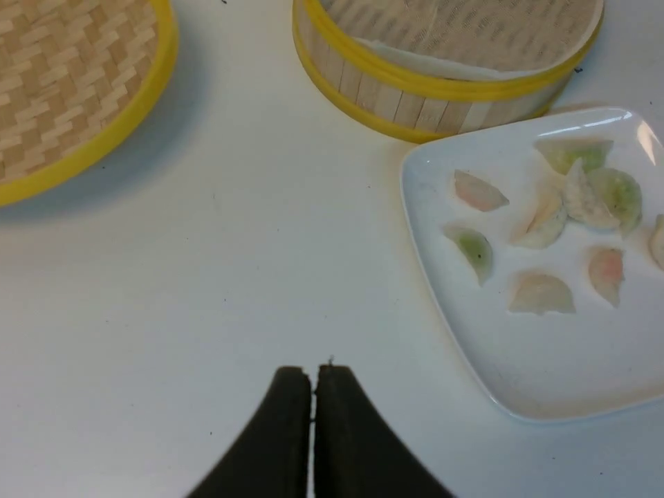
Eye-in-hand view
[request] What's the straight distance from the white table at (134, 310) over to the spot at pixel (656, 367)? Give it in millimeters. Answer in a sentence.
[reply] As the crow flies, the white table at (134, 310) to the spot at pixel (656, 367) is 382 millimetres.
[request] i need the depth for the plate at (548, 373)
Give it in millimeters. Tell me briefly.
[reply] The depth at the plate at (548, 373) is 456 millimetres.
[request] depth check: the spot at pixel (17, 32) vs the spot at pixel (306, 472), which is farther
Answer in a sentence.
[reply] Of the spot at pixel (17, 32) and the spot at pixel (306, 472), the more distant from the viewpoint is the spot at pixel (17, 32).
[request] Is the spot at pixel (348, 135) more in the foreground than the white table at (134, 310)?
[reply] No
[request] Let me know the depth of the spot at pixel (385, 235). Give it in millimeters. Answer in a sentence.
[reply] The distance between the lens and the spot at pixel (385, 235) is 495 millimetres.
[request] Depth of the spot at pixel (25, 448) from the viewer? Give it in millimeters. Answer in a sentence.
[reply] From where the picture was taken, the spot at pixel (25, 448) is about 396 millimetres away.
[request] Which is farther out, the spot at pixel (133, 452) or the spot at pixel (656, 367)? Answer in a sentence.
[reply] Out of the spot at pixel (133, 452) and the spot at pixel (656, 367), the one further from the camera is the spot at pixel (656, 367).
